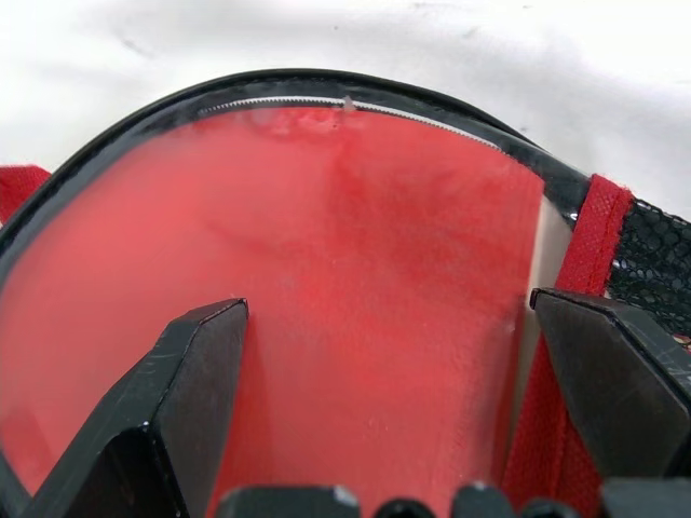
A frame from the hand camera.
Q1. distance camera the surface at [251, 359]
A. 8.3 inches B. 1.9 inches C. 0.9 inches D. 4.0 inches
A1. D

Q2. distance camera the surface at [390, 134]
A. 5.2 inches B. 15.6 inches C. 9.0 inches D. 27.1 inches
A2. A

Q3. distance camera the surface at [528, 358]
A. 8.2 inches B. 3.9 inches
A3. B

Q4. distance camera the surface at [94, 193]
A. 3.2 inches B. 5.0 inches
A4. B

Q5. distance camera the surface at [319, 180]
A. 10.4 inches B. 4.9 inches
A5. B

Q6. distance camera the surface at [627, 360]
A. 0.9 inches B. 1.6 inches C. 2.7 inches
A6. C

